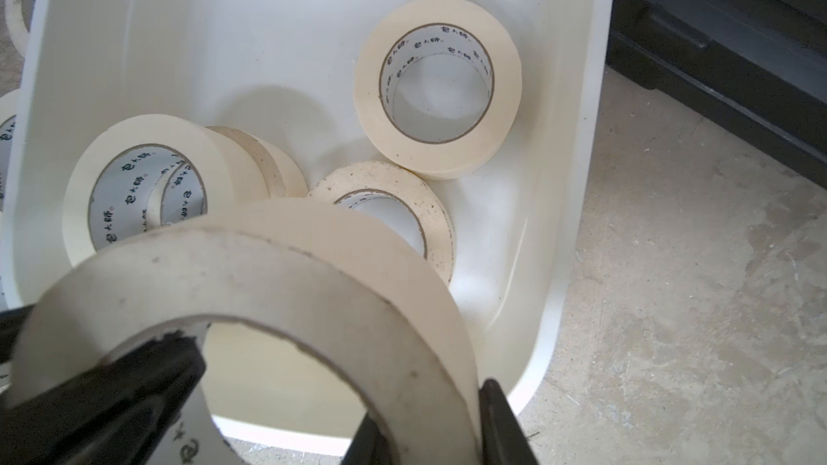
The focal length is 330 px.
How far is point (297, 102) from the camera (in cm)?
27.7
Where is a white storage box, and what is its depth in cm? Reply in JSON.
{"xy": [197, 26], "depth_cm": 28.1}
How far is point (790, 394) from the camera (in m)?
0.235
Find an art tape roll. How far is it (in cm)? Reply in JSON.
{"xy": [436, 24], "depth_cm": 23.3}
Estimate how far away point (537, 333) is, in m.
0.166
